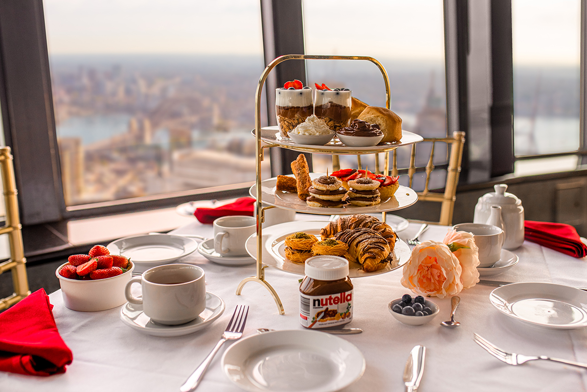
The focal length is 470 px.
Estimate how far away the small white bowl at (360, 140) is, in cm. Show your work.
Edge pixels: (336, 135), (383, 137)
Physical span: about 9.3 cm
Apparent span = sqrt((383 - 336)^2 + (137 - 135)^2) = 47 px
Depth = focal length * physical span / apparent span = 470 * 9.3 / 47 = 93.0 cm
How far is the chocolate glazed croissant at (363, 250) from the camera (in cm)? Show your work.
Edge pixels: (346, 229), (384, 267)
Physical span: about 11.4 cm
Apparent span = sqrt((384 - 346)^2 + (267 - 229)^2) = 54 px
Depth = focal length * physical span / apparent span = 470 * 11.4 / 54 = 99.2 cm
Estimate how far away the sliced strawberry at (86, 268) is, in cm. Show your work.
Edge pixels: (76, 273), (97, 263)
Physical span: about 4.7 cm
Apparent span = sqrt((97 - 76)^2 + (273 - 263)^2) = 23 px
Depth = focal length * physical span / apparent span = 470 * 4.7 / 23 = 96.0 cm
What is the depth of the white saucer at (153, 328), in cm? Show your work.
Edge pixels: (120, 318), (225, 305)
Physical span: about 19.8 cm
Apparent span = sqrt((225 - 120)^2 + (318 - 305)^2) = 106 px
Depth = focal length * physical span / apparent span = 470 * 19.8 / 106 = 87.8 cm
